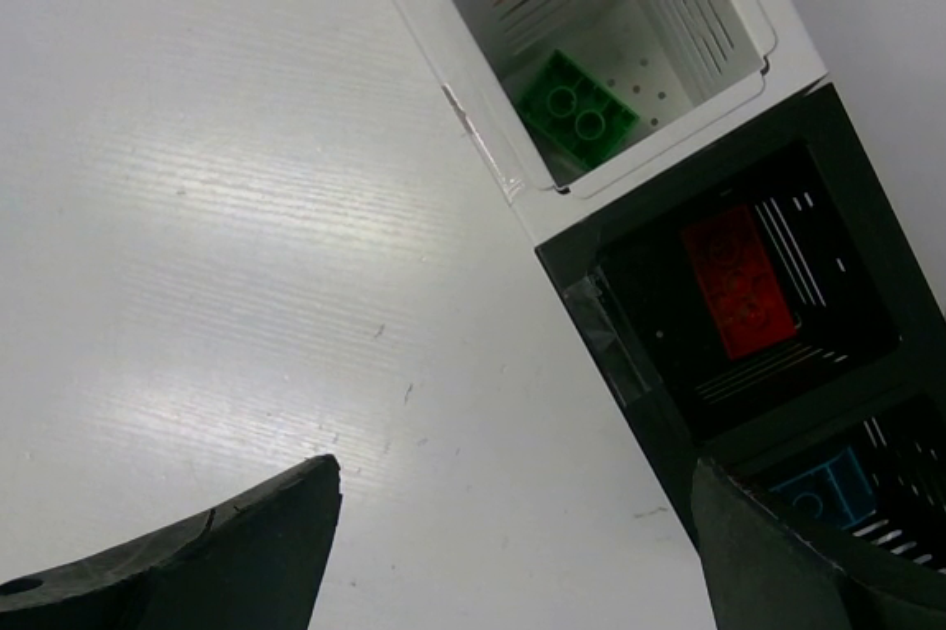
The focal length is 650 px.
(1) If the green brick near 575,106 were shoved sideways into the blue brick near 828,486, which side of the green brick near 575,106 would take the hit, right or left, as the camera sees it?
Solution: right
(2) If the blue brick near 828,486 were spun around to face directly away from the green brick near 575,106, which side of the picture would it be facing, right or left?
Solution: right
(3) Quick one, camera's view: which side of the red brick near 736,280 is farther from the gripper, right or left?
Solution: right
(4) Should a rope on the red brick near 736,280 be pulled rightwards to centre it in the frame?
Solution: no
